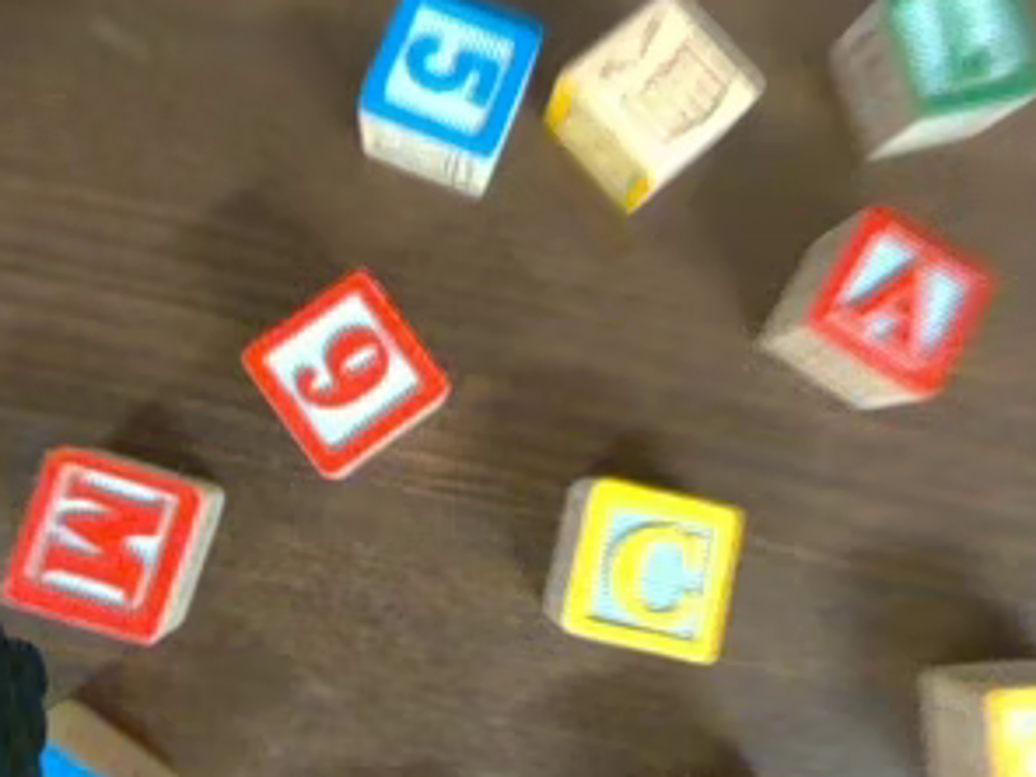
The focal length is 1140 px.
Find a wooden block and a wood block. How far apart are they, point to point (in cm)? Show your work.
Wooden block: pixel (456, 61), depth ≈ 23.9 cm
Wood block: pixel (649, 540), depth ≈ 22.3 cm
Gap in the image plane ≈ 10.4 cm
Depth gap = 23.9 − 22.3 = 1.6 cm
Distance = √(gap in the image plane² + depth gap²) = √(10.4² + 1.6²) = 10.5 cm
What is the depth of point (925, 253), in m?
0.239
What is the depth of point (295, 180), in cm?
26.2
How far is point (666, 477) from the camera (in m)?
0.257
